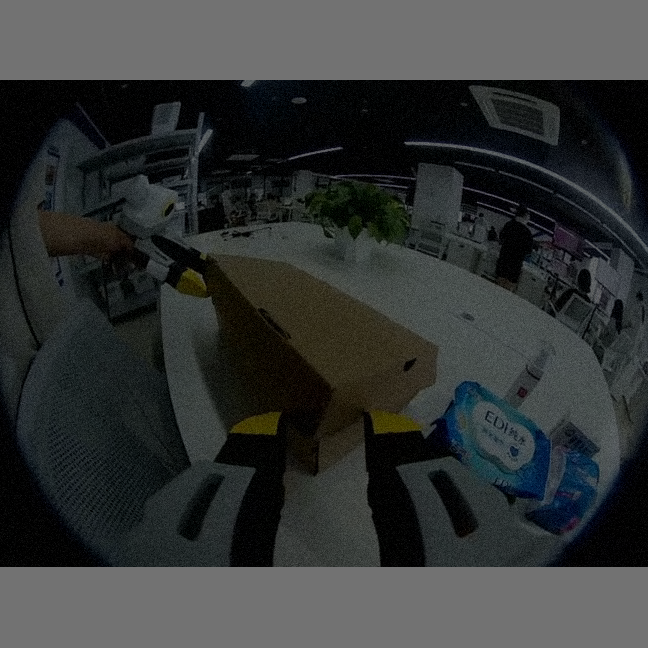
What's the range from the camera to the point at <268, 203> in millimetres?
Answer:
5091 millimetres
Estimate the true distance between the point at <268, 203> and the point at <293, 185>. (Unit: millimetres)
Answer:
1122 millimetres
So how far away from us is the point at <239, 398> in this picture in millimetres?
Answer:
231 millimetres
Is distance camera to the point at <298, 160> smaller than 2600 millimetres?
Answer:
no
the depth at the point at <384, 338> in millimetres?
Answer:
148 millimetres
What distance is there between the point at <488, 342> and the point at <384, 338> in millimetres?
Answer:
377 millimetres
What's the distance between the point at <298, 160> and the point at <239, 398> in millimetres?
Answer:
7245 millimetres
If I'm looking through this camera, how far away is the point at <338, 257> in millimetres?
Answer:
777 millimetres
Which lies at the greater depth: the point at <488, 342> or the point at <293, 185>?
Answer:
the point at <293, 185>
